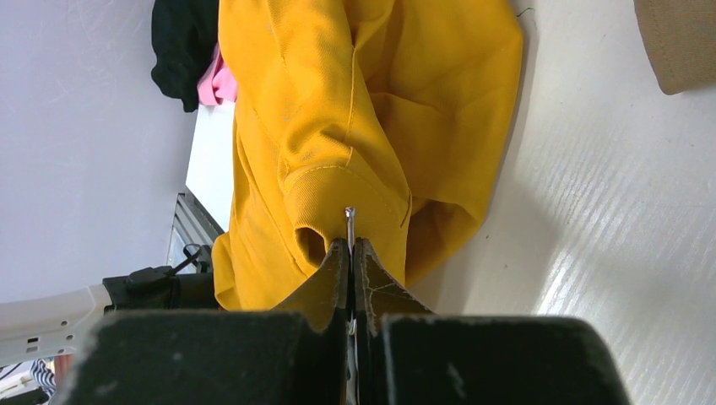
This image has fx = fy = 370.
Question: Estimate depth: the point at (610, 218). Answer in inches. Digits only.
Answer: 7.0

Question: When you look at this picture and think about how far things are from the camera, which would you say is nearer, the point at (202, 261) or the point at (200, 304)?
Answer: point at (200, 304)

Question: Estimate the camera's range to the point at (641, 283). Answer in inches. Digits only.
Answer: 6.6

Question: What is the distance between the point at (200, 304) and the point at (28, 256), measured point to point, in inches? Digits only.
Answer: 15.8

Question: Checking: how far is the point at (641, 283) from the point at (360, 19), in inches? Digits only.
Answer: 7.7

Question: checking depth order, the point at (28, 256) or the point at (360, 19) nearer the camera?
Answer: point at (360, 19)

